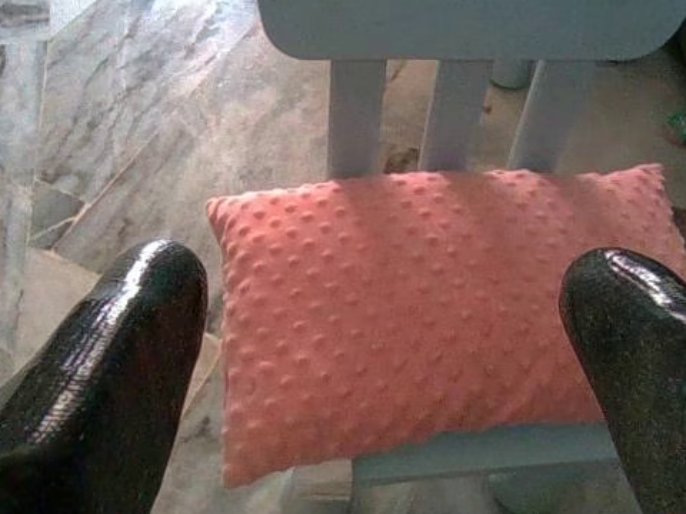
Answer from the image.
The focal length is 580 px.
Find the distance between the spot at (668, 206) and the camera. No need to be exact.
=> Around 21 inches.
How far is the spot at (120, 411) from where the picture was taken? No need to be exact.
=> The depth is 3 inches.
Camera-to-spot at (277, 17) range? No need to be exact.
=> Somewhere near 17 inches.
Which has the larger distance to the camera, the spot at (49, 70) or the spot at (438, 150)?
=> Probably the spot at (49, 70).
